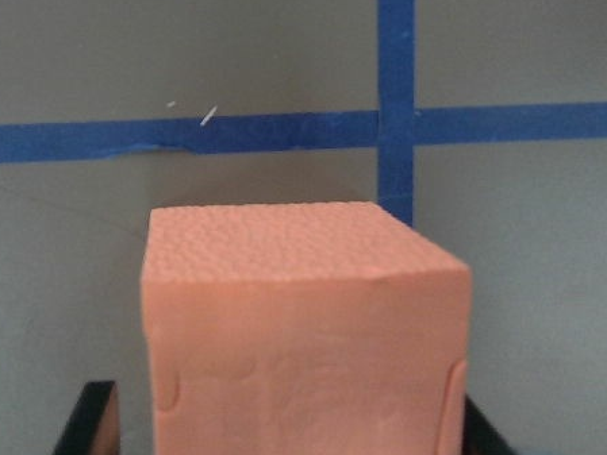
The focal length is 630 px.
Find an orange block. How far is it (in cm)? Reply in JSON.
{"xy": [306, 354], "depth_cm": 11.0}
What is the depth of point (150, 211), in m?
0.164
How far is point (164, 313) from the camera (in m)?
0.108
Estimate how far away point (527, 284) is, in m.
0.174
